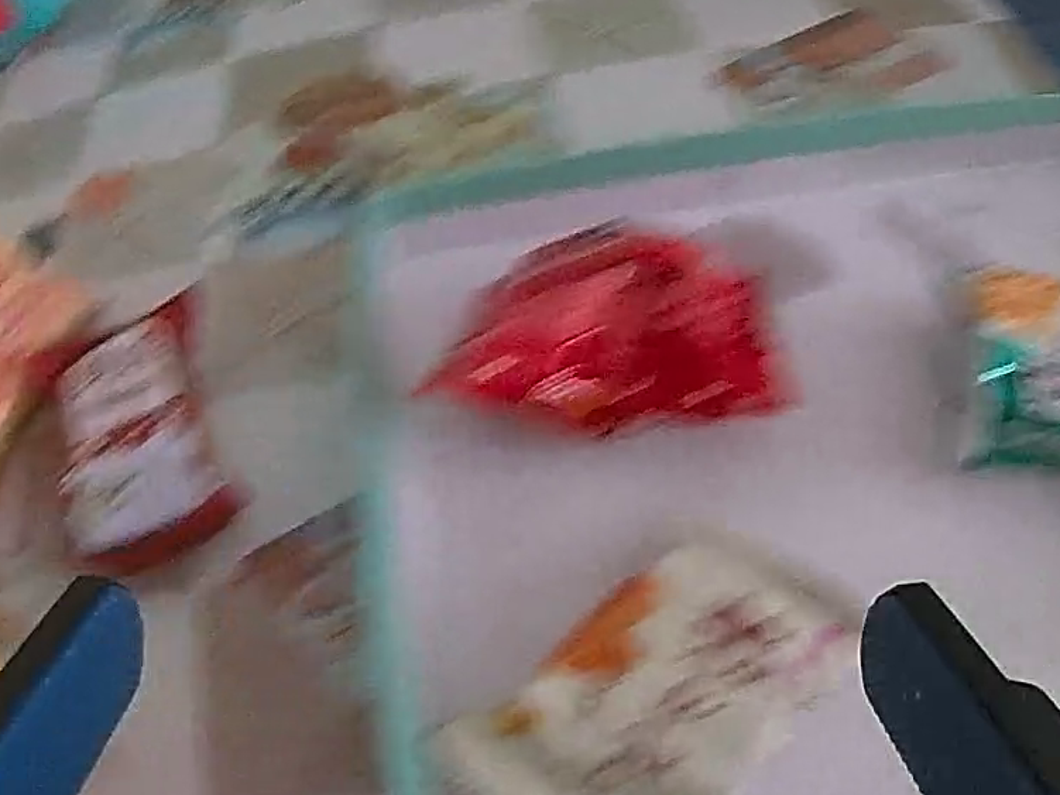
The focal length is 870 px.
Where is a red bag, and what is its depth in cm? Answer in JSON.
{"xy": [621, 338], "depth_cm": 21.5}
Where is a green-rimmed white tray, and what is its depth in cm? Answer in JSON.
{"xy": [762, 147], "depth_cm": 26.9}
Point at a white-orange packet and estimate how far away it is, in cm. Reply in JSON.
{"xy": [635, 733], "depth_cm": 17.0}
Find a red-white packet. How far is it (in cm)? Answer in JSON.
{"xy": [134, 444], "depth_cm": 22.5}
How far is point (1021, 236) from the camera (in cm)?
26.1
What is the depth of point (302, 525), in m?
0.23
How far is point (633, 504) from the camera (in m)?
0.22
